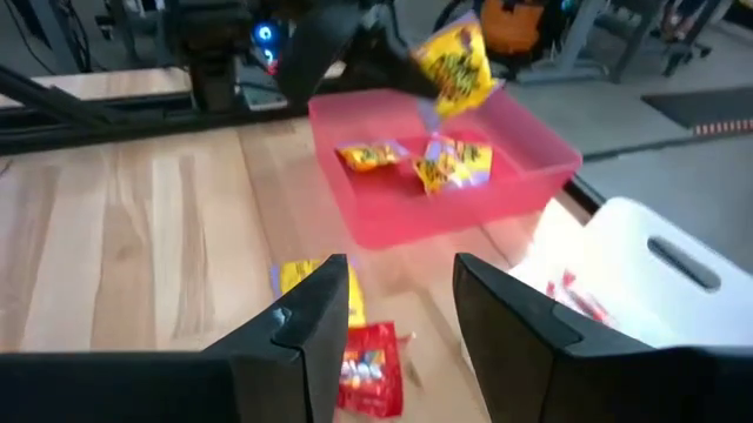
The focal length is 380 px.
The red packet at 370,395 is the target; the vertical direction the yellow packet at 451,56 needs to travel in the image is down.
Direction to move the gripper sideways, away from the yellow packet at 451,56: left.
Compared with the red packet at 370,395, the jaws are further to the right in the image.
